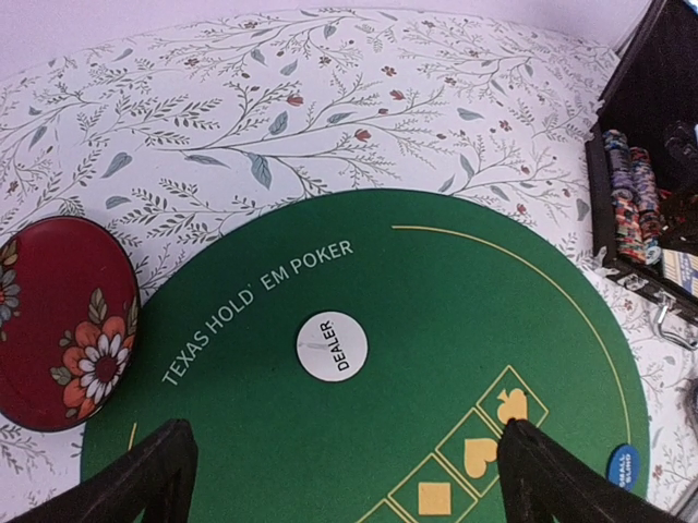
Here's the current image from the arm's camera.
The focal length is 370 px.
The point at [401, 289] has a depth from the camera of 10.6 inches.
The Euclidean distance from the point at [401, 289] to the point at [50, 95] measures 16.3 inches.
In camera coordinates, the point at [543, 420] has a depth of 9.7 inches.
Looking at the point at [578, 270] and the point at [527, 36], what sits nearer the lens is the point at [578, 270].
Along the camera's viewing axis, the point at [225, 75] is 13.0 inches out.
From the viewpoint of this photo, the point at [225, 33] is 14.1 inches away.
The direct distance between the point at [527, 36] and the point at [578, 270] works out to 16.4 inches.
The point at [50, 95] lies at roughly 11.4 inches from the camera.
